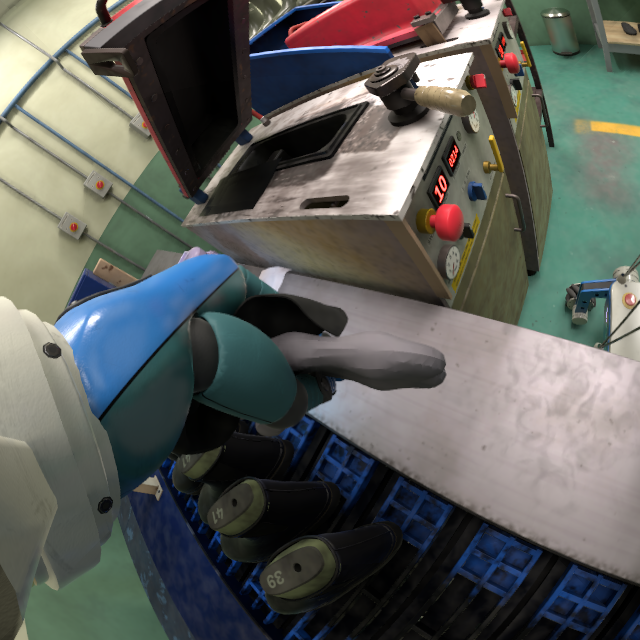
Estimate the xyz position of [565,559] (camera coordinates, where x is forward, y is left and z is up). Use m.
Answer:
(0.228, -0.319, -0.311)

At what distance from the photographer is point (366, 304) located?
55.2cm

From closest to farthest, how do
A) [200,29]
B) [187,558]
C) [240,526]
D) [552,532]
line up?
[552,532], [240,526], [200,29], [187,558]

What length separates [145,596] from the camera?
28.79 inches

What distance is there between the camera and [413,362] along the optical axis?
10.1 cm

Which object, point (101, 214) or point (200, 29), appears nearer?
point (200, 29)

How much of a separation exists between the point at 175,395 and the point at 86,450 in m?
0.028

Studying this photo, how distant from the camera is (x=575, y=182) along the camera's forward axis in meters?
1.005

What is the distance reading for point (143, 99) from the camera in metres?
0.356

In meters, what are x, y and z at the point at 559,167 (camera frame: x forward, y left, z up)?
(1.082, -1.171, 0.745)

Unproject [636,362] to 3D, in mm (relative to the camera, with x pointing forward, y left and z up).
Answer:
(238, -385, -52)

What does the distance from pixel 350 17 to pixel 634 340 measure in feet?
3.482

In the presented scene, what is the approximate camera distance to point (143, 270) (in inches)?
72.56

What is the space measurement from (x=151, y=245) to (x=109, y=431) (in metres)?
2.175

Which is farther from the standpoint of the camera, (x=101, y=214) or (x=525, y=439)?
(x=101, y=214)

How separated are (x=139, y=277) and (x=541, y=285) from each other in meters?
2.245

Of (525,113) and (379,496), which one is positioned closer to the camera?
(379,496)

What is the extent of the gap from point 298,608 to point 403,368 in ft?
1.579

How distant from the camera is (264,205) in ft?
1.725

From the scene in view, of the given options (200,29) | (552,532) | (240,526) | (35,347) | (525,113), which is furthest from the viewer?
(525,113)

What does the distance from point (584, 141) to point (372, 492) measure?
6.074 ft

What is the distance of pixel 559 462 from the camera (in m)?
0.262

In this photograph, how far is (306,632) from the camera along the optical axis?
37.0 centimetres
